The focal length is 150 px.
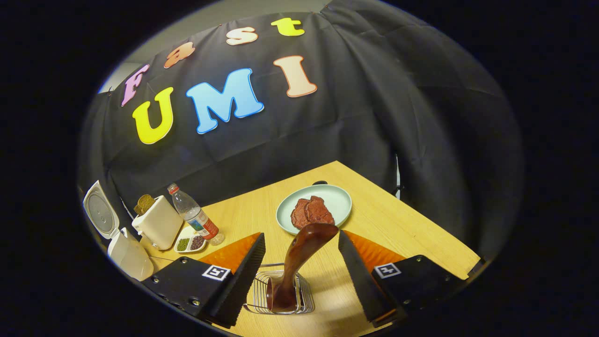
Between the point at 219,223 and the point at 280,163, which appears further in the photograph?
the point at 280,163

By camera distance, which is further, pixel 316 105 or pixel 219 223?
pixel 316 105

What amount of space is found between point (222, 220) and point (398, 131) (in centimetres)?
84.6

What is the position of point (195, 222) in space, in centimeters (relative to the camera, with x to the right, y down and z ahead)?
(-27.5, 15.3, 29.9)

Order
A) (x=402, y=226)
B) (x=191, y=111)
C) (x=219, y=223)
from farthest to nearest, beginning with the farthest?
1. (x=191, y=111)
2. (x=219, y=223)
3. (x=402, y=226)

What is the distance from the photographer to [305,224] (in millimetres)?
338

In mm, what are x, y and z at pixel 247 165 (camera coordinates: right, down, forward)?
(-262, -29, 706)

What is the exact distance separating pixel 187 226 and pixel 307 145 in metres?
0.70

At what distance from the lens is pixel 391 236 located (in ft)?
0.78

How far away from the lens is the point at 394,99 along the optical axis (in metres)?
0.52

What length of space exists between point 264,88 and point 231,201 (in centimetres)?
61.6

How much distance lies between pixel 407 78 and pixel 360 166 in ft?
1.95

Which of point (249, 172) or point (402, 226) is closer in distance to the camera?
point (402, 226)

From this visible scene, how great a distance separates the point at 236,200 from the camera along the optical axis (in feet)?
1.90

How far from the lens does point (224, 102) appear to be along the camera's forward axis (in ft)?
1.91

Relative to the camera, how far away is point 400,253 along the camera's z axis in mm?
190

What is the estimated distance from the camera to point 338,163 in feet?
2.15

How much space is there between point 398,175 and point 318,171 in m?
0.45

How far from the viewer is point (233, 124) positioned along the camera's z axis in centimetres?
62.9

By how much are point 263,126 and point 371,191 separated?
55.8 centimetres

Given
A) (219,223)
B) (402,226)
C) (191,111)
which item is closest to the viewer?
(402,226)

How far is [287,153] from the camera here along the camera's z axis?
2.373 ft

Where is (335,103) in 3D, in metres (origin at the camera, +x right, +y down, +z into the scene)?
(0.180, -0.394, 0.683)
